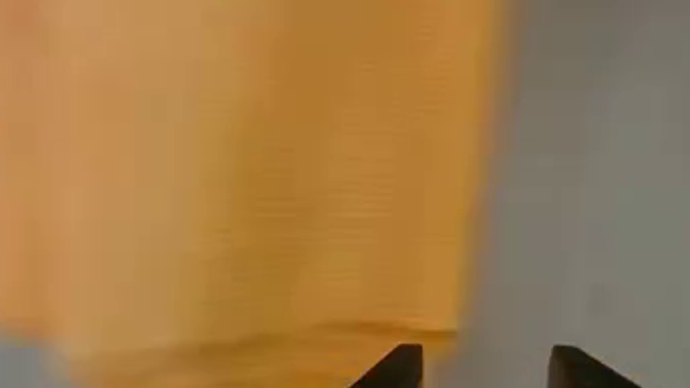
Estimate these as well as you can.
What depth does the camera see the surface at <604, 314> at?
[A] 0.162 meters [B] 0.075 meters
[A]
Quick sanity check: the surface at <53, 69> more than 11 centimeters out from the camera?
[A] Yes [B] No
[A]
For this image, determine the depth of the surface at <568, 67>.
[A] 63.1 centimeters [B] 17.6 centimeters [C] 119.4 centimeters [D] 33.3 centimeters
[B]
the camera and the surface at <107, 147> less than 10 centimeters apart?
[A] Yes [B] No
[B]
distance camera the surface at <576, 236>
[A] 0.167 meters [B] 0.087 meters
[A]
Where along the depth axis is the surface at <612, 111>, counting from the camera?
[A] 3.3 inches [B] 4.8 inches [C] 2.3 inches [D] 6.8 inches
[D]
